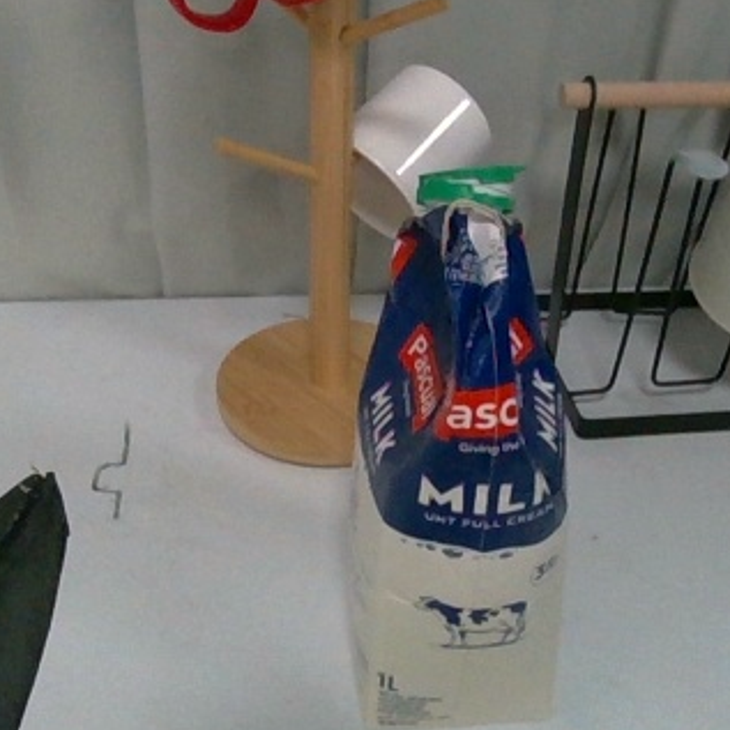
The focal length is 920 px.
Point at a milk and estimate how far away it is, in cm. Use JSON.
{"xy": [461, 461], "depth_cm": 27.0}
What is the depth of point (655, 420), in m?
0.50
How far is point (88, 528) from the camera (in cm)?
43.7
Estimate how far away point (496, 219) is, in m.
0.27
